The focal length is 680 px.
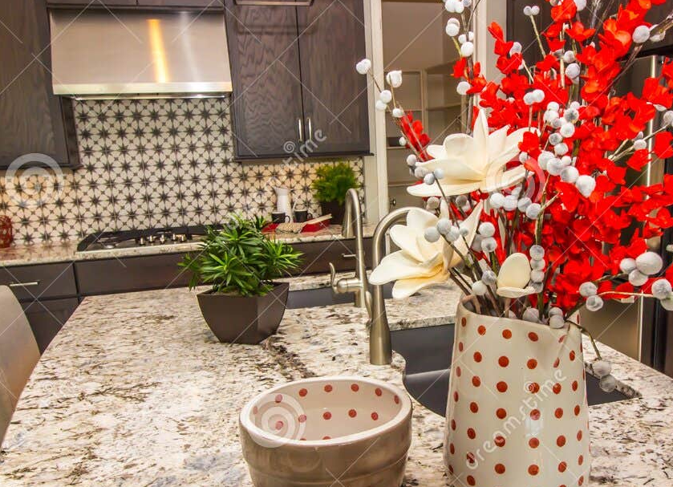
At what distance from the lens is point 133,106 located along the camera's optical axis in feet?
13.6

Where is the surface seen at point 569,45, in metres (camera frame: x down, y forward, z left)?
(-0.32, 1.12, -0.38)

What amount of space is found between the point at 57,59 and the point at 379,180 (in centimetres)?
190

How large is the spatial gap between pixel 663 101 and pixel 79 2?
3.51 m

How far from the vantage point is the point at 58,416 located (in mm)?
1357

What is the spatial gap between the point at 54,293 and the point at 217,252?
7.01 ft

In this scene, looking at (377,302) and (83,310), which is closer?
(377,302)

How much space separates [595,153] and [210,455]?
30.5 inches

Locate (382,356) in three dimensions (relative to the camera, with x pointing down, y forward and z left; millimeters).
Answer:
(259, 1518, -106)

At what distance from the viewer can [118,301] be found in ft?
8.17

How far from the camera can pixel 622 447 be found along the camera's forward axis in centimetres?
105

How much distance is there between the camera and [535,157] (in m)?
0.73

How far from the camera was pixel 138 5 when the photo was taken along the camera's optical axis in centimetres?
370

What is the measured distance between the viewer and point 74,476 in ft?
3.56

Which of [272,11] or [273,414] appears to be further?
[272,11]

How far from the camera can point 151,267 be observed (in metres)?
3.65

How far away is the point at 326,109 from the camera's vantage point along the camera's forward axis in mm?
4041

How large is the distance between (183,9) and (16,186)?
1374mm

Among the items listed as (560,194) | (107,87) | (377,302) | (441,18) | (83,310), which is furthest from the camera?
(441,18)

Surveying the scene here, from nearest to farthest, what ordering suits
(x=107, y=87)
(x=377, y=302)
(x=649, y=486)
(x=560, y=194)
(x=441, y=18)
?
(x=560, y=194) → (x=649, y=486) → (x=377, y=302) → (x=107, y=87) → (x=441, y=18)

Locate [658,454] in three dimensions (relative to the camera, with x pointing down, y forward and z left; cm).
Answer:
(34, 102, -52)

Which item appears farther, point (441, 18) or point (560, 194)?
point (441, 18)

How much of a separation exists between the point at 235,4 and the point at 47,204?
156cm
